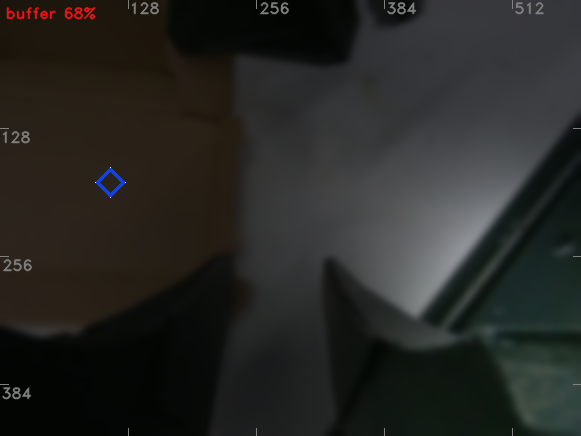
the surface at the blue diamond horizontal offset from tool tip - 7.9 cm left
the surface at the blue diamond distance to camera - 16.5 cm
